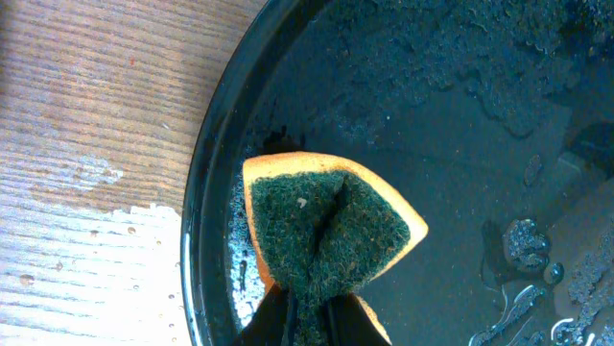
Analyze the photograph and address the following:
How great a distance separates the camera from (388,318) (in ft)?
0.56

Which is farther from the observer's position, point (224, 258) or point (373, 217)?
point (224, 258)

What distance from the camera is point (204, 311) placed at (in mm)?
136

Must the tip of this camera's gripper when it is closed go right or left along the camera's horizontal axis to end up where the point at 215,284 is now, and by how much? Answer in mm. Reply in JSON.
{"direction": "left", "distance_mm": 42}

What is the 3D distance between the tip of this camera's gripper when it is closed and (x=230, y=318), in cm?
7.4

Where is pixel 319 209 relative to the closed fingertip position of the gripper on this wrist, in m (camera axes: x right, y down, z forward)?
(0.004, -0.023, -0.004)

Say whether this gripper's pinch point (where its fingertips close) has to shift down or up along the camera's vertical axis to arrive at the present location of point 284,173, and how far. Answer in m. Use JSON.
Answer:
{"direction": "up", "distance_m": 0.034}

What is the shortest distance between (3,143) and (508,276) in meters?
0.26

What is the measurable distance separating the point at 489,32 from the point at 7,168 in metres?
0.23

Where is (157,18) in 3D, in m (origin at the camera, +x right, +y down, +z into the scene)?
(-0.065, -0.066, 0.133)

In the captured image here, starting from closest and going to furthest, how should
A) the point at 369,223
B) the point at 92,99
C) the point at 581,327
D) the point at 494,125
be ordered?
the point at 369,223, the point at 92,99, the point at 494,125, the point at 581,327

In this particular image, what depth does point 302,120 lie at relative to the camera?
146mm

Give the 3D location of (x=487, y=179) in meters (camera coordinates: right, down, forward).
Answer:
(0.098, 0.003, 0.170)

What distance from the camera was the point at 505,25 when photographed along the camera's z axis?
0.523 feet

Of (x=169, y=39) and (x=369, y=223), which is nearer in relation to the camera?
(x=369, y=223)

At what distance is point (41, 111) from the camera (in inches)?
5.08

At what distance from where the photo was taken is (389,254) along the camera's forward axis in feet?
0.28

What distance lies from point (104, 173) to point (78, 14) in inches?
2.60

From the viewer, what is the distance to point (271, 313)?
0.07 metres

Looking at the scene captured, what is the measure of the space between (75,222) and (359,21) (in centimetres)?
15.7

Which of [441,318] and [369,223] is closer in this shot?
[369,223]

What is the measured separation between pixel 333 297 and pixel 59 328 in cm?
14.3

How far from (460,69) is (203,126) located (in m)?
0.13

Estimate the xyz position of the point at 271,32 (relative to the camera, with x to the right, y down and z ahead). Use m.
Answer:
(-0.015, -0.057, 0.125)

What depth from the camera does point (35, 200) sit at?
133 millimetres

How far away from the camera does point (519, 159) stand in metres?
0.17

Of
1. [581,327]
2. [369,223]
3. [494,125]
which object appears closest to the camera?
[369,223]
